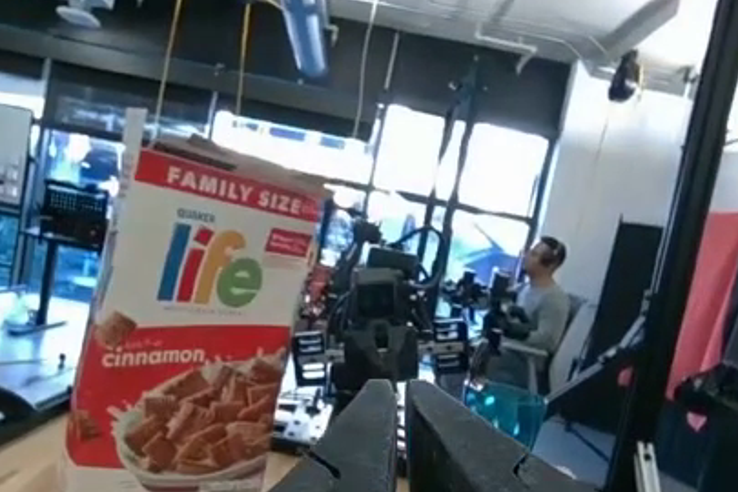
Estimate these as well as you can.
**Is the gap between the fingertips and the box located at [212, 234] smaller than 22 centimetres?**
nope

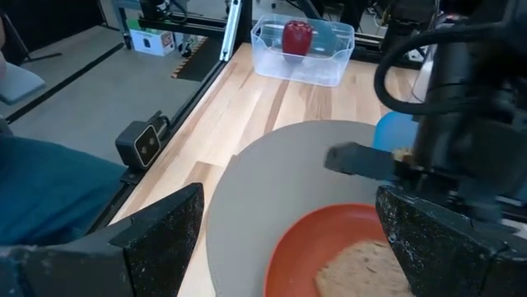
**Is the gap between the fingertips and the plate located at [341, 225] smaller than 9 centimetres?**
nope

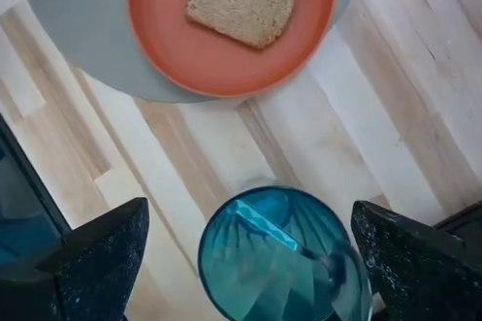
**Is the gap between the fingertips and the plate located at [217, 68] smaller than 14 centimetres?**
nope

